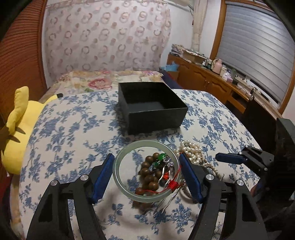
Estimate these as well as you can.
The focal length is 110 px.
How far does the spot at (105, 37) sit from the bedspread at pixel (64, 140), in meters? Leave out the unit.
2.014

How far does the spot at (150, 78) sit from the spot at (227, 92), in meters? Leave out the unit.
0.979

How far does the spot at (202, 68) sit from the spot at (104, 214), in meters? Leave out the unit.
1.839

